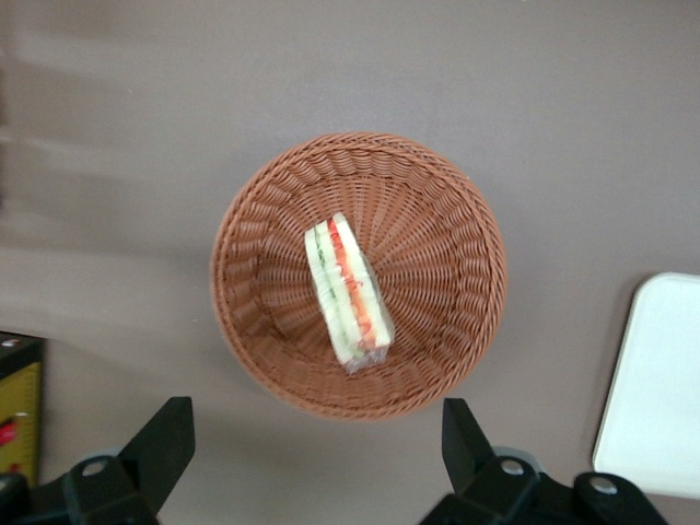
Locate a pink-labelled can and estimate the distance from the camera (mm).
I can't answer that: there isn't a pink-labelled can in the photo.

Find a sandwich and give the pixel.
(347, 291)

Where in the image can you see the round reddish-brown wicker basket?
(252, 220)

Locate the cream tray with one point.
(657, 382)

